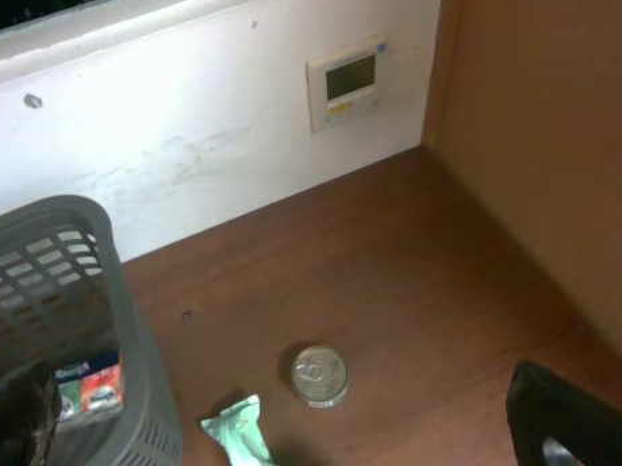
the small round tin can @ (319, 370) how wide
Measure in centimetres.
7.3cm
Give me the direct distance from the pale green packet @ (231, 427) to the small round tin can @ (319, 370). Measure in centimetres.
13.3cm
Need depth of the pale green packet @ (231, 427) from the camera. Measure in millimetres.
536mm
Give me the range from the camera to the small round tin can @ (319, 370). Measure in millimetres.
584mm
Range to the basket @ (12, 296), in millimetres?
535mm
